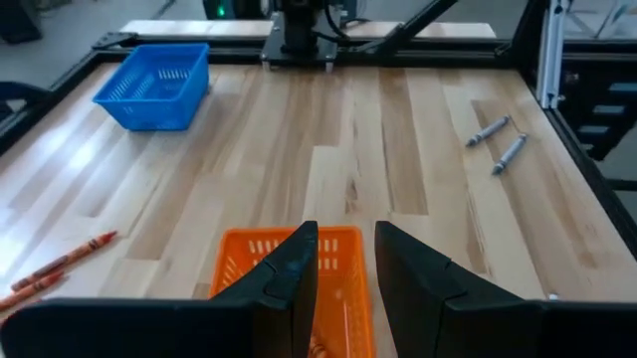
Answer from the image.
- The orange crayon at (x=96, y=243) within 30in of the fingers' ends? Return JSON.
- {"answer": true}
